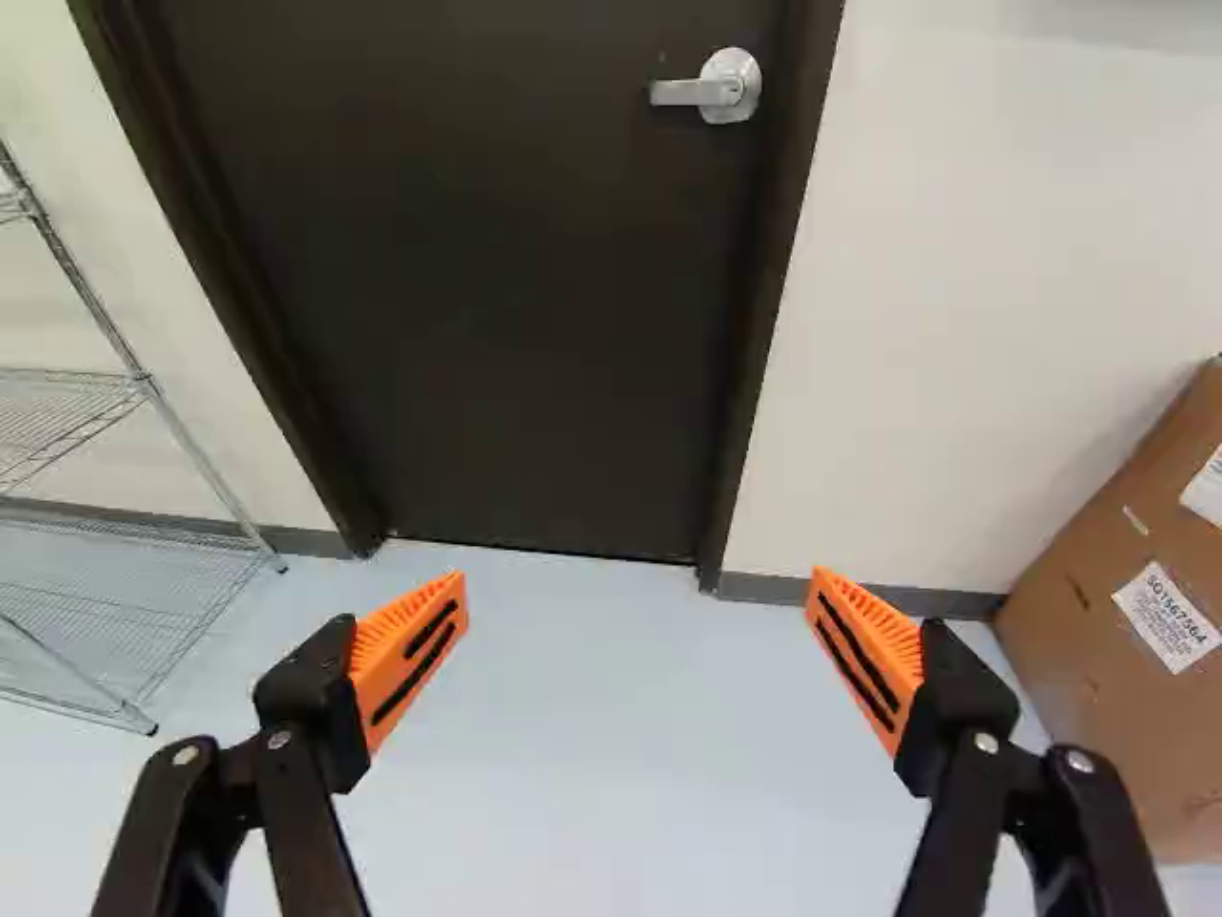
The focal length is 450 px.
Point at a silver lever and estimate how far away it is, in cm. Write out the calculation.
Pixel: (728, 86)
Opposite edges: (650, 85), (760, 85)
Size in the image = 760 - 650 = 110 px
Real size ≈ 14.5 cm
Depth = focal length * real size / size in the image = 450 * 14.5 / 110 = 59.3 cm
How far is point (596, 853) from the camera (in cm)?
73.8
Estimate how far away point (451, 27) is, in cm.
58.9
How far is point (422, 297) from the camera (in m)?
0.843
